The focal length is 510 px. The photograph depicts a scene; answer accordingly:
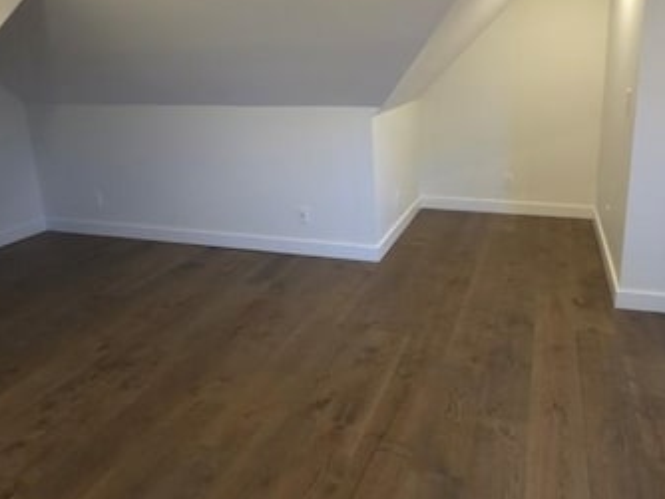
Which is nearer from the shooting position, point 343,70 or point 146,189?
point 343,70

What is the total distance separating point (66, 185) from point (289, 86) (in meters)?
2.33

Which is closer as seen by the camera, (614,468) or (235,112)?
(614,468)

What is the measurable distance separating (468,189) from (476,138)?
0.49 meters

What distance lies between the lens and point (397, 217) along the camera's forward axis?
4149mm

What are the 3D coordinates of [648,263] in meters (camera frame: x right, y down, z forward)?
(1.76, 0.07, 2.68)

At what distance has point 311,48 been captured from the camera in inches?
113

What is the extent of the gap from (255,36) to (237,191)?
1.34 metres

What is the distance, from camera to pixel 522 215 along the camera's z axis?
176 inches

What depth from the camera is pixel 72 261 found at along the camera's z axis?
4043 millimetres

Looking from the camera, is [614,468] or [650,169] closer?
[614,468]

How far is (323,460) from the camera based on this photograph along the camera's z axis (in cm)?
199

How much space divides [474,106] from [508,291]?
1952 millimetres

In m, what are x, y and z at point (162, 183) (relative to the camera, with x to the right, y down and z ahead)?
(-1.30, -0.55, 4.18)

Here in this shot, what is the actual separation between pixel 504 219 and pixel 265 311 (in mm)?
2375

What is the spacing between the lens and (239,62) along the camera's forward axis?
3.17 metres

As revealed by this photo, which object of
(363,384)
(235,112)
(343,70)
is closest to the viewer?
(363,384)

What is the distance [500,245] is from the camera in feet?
12.6

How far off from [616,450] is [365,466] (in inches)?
36.2

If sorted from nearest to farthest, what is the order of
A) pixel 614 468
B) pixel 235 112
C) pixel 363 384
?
1. pixel 614 468
2. pixel 363 384
3. pixel 235 112

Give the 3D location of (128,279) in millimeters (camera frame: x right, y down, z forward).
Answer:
(-1325, 159, 3664)

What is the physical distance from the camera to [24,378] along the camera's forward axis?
265 cm

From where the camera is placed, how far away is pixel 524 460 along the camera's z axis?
6.20ft
